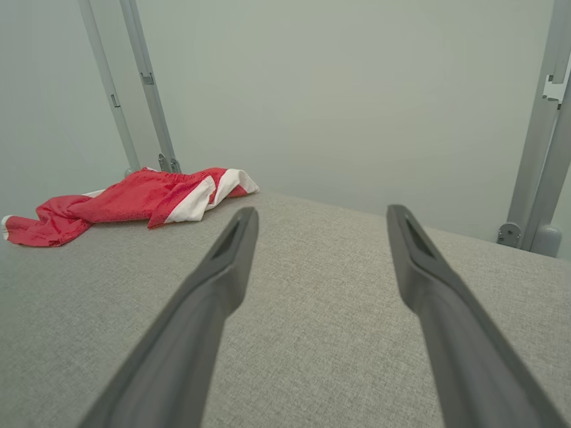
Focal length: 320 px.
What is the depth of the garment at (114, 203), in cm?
45.1
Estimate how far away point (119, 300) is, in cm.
29.2
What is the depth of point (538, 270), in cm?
30.3
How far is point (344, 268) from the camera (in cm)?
31.0
